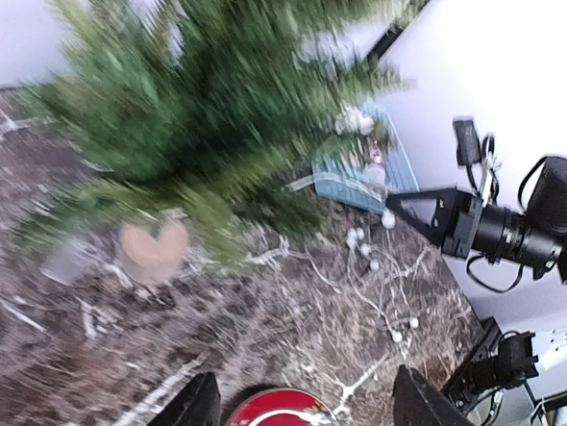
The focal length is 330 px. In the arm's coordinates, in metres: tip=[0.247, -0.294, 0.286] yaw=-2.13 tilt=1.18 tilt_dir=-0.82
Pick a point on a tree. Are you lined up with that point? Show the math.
Tree: at (227, 101)
Spot straight below the gripper: (164, 414)
Error right in the picture ≈ -0.044 m, ignoring height (the point only appears right of the landing spot because of the viewpoint)
Error up in the picture ≈ 0.123 m
Picture right, in the arm's axes = (cos(yaw), sin(yaw)) = (cos(-2.13), sin(-2.13)) = (-0.531, -0.848)
Picture up, in the arm's axes = (-sin(yaw), cos(yaw)) = (0.848, -0.531)
Move = error right × picture right + error up × picture up = -0.044 × (-0.531, -0.848) + 0.123 × (0.848, -0.531) = (0.128, -0.028) m
Target = tip + move = (0.247, -0.294) + (0.128, -0.028) = (0.375, -0.322) m
Distance to move = √(0.128² + (-0.028)²) = 0.131 m
Lined up (within 0.02 m)? 0.131 ≥ 0.02, so no
